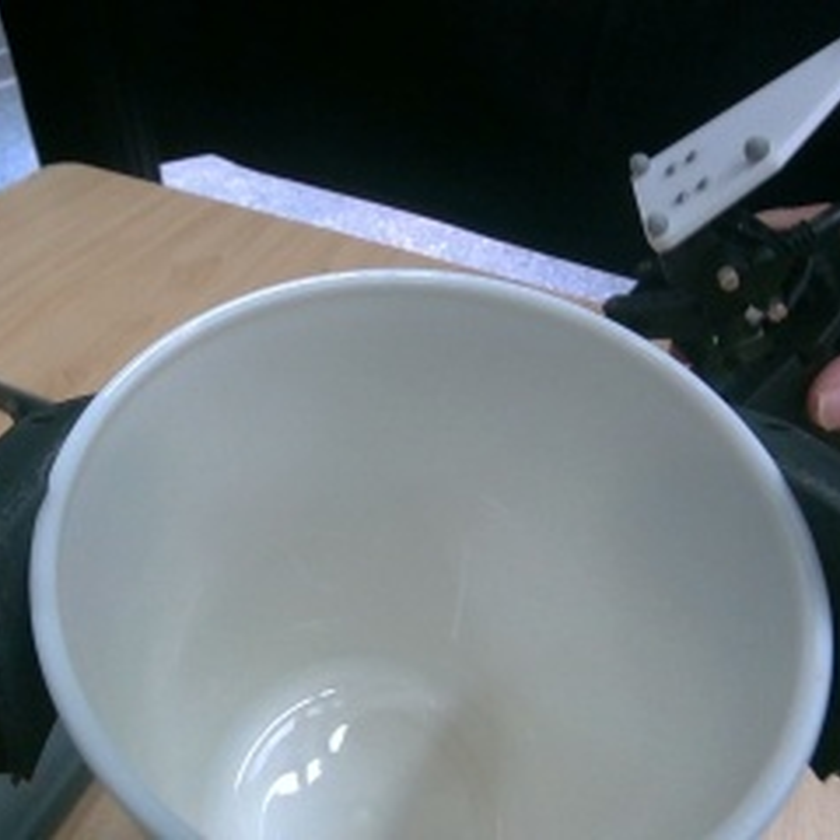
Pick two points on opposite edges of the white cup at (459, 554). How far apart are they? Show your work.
Real span ≈ 7.2 cm
Opposite edges: (36, 554), (813, 554)
Apparent span = 813 − 36 = 777 px
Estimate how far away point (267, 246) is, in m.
0.45
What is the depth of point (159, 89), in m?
1.38
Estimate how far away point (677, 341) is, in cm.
29.4
